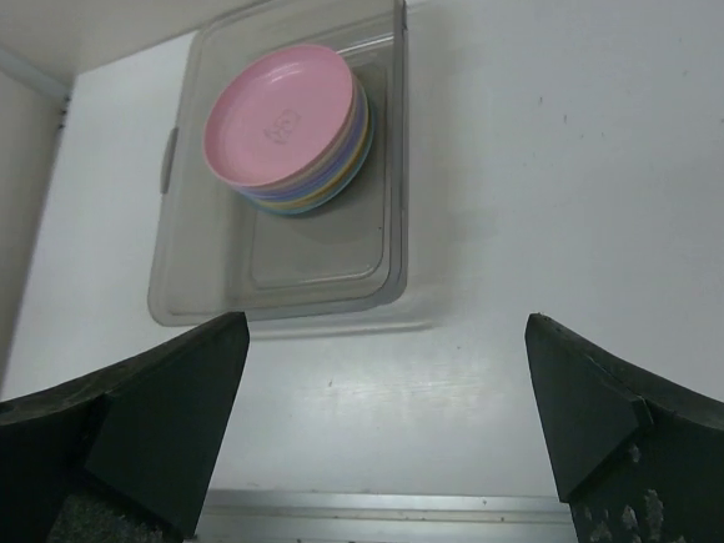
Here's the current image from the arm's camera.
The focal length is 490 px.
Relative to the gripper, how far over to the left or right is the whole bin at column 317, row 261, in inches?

It's 3.8 inches to the left.

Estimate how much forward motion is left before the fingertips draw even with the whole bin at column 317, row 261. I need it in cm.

29.5 centimeters in the pointing direction.

